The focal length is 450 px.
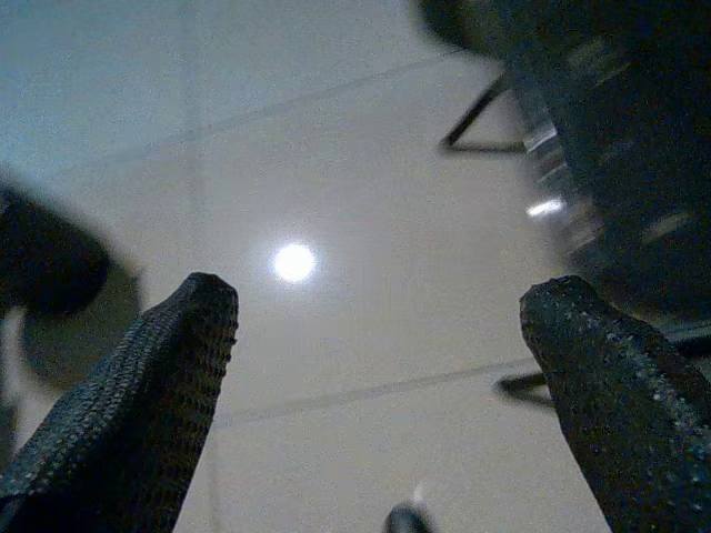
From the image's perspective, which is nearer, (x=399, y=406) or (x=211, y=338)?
(x=211, y=338)

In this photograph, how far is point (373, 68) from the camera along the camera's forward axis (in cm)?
87.9

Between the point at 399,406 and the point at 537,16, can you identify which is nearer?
the point at 537,16

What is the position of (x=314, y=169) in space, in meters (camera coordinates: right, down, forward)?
(-0.076, -0.172, 0.847)

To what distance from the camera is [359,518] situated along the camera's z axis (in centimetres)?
64.9

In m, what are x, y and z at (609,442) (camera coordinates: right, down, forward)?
(0.039, 0.028, 0.069)

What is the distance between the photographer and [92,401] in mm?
62

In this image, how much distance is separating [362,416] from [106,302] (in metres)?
0.544

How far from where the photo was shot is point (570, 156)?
0.301 metres

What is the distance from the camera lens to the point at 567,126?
305 mm

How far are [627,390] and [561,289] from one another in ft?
0.098

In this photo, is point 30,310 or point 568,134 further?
point 30,310

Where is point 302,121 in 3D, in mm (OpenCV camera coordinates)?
(-103, -272, 879)

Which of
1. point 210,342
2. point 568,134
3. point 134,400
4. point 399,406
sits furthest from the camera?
point 399,406

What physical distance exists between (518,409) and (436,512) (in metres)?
0.185

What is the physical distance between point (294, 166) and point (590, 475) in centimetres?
82.5

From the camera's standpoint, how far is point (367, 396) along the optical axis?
70.4 centimetres

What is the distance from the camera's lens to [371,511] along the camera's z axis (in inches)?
25.53

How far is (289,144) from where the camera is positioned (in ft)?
2.856

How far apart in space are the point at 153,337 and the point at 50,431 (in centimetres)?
1.8

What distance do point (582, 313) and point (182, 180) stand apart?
0.922 m

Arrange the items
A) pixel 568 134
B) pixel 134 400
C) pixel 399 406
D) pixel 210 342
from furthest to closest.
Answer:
pixel 399 406 > pixel 568 134 > pixel 210 342 > pixel 134 400

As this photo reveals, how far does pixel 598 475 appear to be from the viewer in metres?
0.074
